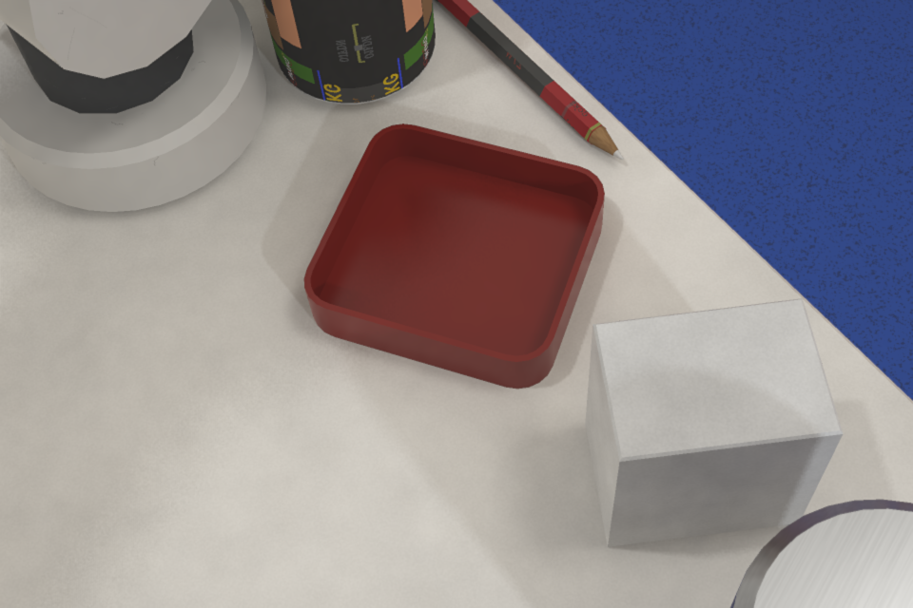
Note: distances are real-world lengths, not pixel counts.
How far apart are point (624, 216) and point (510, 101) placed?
0.234 feet

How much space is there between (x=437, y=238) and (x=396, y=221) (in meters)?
0.018

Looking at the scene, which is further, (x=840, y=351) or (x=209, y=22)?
(x=209, y=22)

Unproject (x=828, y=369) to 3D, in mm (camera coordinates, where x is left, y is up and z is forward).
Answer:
(-128, -22, 430)

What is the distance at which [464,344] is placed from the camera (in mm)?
420

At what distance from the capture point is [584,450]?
16.49 inches

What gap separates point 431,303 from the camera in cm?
44.9

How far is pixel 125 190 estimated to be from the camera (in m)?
0.465

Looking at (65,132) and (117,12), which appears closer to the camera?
(117,12)

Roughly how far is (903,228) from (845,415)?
862mm

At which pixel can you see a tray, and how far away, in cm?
(457, 255), 45.9 cm

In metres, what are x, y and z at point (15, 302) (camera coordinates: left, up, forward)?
(0.164, 0.001, 0.462)

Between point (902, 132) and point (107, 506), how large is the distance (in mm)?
1063

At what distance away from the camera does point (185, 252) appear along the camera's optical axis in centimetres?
47.0

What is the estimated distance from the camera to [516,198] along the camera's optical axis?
1.544ft

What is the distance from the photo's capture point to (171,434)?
430 millimetres

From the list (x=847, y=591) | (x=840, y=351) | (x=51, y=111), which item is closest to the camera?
(x=847, y=591)

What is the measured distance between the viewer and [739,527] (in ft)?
1.306
